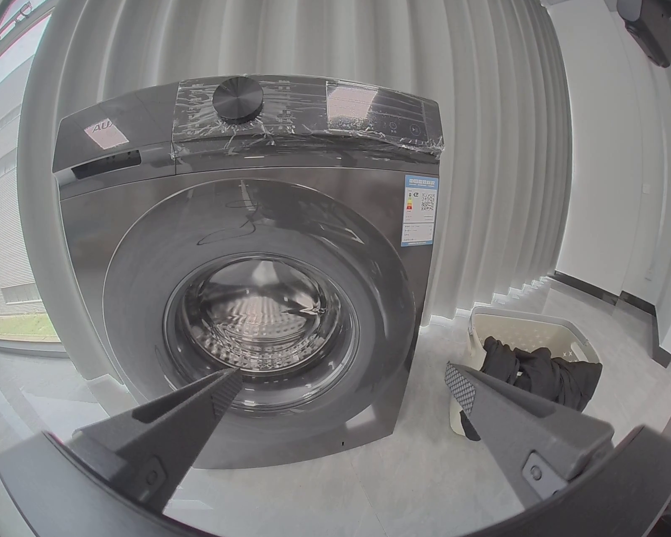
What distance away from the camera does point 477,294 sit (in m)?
1.241

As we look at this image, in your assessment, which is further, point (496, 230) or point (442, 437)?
point (496, 230)

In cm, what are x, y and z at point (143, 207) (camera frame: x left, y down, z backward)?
(23.9, -7.3, -21.1)

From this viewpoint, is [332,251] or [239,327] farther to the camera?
[239,327]

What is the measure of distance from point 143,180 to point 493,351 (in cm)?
68.4

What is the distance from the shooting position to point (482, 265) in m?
1.103

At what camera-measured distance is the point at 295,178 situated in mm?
252

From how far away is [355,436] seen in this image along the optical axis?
49.5 cm

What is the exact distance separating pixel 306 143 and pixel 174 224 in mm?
178

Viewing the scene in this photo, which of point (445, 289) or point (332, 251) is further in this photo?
point (445, 289)

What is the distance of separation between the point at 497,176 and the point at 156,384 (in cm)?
146.2

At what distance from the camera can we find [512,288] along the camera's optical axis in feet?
4.556

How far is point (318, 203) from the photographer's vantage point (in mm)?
238

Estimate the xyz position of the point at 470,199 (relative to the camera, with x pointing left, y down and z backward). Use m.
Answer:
(-0.637, -0.323, -0.897)

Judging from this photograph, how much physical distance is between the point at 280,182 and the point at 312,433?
45.4 cm

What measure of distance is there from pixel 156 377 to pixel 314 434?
31.2cm

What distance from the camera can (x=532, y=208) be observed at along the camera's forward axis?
1148 millimetres

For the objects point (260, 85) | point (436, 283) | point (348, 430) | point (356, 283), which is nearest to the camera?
point (260, 85)

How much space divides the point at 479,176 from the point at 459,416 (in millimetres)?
1067

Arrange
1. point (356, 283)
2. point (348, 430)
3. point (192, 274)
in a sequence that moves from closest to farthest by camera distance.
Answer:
point (192, 274) < point (356, 283) < point (348, 430)

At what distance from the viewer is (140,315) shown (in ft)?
0.744

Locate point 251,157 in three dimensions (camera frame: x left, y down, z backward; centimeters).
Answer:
(9.9, -12.9, -22.8)

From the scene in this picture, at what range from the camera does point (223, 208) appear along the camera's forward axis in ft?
0.707
